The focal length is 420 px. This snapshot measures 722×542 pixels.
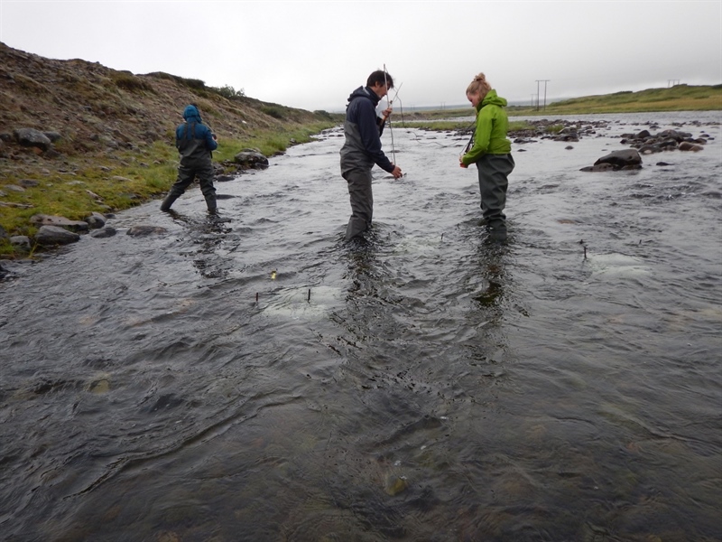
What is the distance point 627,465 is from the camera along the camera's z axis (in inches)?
125

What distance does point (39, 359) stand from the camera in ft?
16.1

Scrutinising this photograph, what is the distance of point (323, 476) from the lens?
3.19 m

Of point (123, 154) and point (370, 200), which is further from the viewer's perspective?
point (123, 154)

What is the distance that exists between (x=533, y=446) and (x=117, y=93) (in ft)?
103

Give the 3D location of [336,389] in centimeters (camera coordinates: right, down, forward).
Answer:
(-25, 119, 422)

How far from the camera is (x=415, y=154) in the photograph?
30.8 meters

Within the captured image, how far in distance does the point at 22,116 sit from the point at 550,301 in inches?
842

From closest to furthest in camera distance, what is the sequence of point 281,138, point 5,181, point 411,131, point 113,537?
point 113,537, point 5,181, point 281,138, point 411,131

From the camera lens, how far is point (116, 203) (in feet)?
43.9

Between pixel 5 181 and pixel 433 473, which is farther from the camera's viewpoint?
pixel 5 181

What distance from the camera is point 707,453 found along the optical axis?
128 inches

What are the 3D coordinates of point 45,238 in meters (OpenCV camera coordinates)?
(-7.03, -0.71, 9.40)

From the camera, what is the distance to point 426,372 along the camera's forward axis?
441cm

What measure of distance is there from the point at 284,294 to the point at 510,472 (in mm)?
4333

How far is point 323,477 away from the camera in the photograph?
3.18m

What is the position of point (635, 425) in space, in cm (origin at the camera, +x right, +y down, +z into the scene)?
(231, 130, 355)

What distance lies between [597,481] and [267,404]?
280 cm

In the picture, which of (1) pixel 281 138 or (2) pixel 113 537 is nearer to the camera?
(2) pixel 113 537

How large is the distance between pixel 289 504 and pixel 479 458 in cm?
147

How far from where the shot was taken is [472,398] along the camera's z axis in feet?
13.1

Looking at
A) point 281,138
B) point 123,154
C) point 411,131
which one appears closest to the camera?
point 123,154

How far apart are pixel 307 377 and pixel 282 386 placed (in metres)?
0.29
